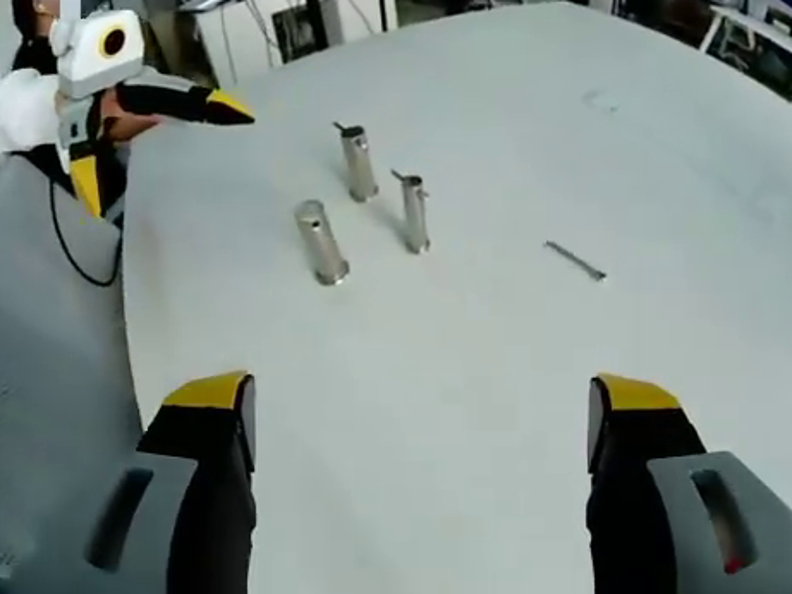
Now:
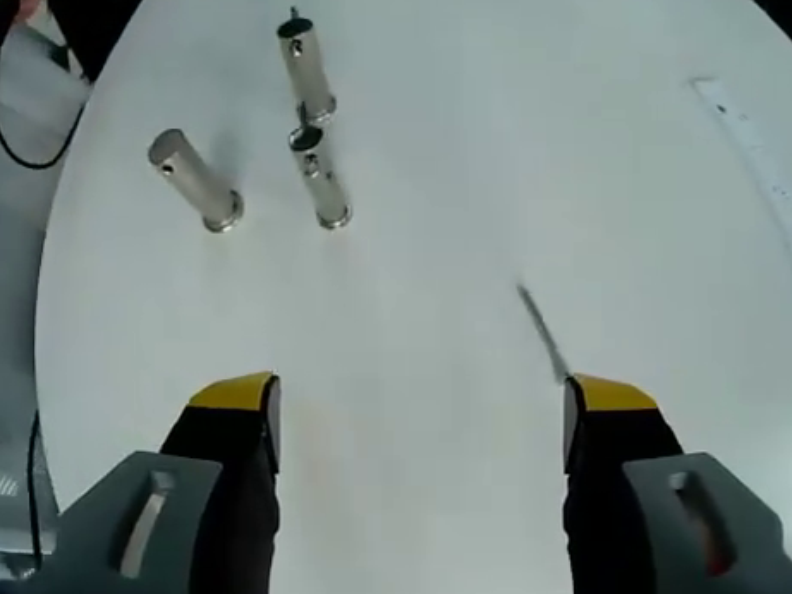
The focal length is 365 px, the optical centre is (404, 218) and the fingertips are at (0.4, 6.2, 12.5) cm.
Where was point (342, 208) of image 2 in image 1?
[424, 237]
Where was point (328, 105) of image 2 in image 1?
[374, 190]
